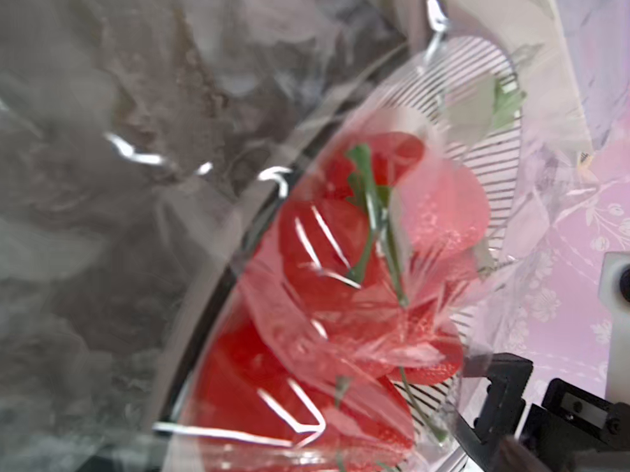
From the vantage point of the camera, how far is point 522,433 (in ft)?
0.87

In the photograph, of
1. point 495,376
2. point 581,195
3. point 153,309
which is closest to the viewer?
point 153,309

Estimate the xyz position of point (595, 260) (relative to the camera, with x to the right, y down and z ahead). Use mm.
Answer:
(446, 35, 689)

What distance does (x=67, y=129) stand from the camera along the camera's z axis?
3.20 inches

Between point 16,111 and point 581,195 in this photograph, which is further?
point 581,195

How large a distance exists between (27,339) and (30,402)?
15mm

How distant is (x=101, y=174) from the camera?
89 mm

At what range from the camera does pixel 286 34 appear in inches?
4.56

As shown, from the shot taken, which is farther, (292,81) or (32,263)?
(292,81)

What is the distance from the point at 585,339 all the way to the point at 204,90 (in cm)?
76.1

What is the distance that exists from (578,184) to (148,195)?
76.4cm

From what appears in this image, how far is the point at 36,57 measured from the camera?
73 mm

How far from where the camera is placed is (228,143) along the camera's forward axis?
0.11m

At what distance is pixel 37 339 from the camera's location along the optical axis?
0.09m

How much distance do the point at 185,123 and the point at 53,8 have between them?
3.4 centimetres

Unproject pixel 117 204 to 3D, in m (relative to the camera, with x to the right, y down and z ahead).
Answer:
(-0.044, -0.007, 0.094)

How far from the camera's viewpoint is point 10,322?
85 mm

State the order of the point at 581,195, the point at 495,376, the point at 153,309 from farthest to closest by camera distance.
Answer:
1. the point at 581,195
2. the point at 495,376
3. the point at 153,309

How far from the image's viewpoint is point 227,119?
0.361 feet

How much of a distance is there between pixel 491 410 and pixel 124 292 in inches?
9.15

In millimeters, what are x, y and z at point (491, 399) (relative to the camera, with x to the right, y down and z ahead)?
(105, 90, 260)
